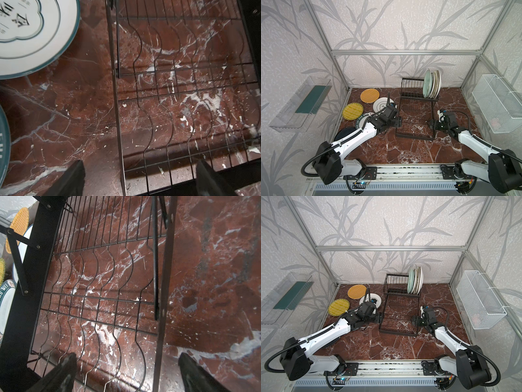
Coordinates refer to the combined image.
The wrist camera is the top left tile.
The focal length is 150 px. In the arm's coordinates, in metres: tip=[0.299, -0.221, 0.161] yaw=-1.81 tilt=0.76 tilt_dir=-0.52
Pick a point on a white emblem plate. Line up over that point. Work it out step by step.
White emblem plate: pixel (0, 11)
Where the gripper would land: (115, 143)
Gap right in the image ≈ -0.184 m
Gap up in the image ≈ 0.182 m
Image right, in the arm's axes = (cos(yaw), sin(yaw)) = (cos(-1.81), sin(-1.81)) = (-0.237, -0.972)
Image up, in the arm's axes = (-sin(yaw), cos(yaw)) = (0.972, -0.237)
Move = gap right × image right + gap up × image up = -0.184 × (-0.237, -0.972) + 0.182 × (0.972, -0.237) = (0.221, 0.136) m
New position = tip + move = (0.299, -0.221) + (0.221, 0.136) = (0.520, -0.085) m
Distance to move = √(0.221² + 0.136²) = 0.259 m
Already lined up (within 0.02 m)? 0.259 ≥ 0.02, so no
